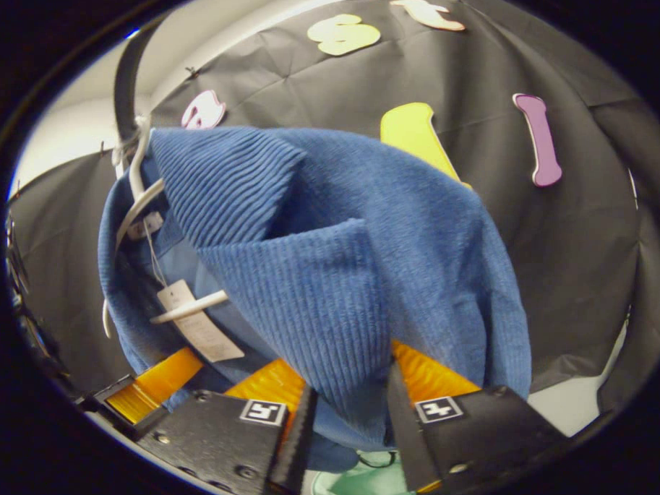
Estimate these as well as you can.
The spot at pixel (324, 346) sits 92 millimetres from the camera.
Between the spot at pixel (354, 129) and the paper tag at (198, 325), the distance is 514 millimetres.
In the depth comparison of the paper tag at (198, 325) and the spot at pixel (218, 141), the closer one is the spot at pixel (218, 141).
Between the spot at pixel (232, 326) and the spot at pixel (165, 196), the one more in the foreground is the spot at pixel (165, 196).
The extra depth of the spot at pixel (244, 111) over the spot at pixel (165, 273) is 387 millimetres.
